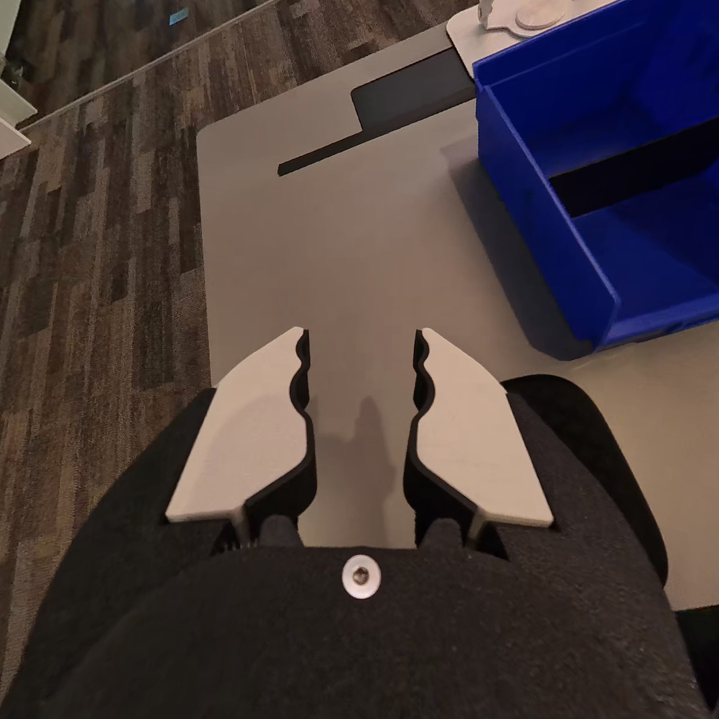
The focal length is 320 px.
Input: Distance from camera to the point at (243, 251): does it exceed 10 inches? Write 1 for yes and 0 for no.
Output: 1
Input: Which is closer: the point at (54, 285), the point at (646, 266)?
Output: The point at (646, 266)
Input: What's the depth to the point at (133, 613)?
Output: About 1.9 inches
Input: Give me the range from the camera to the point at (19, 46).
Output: About 110.7 inches
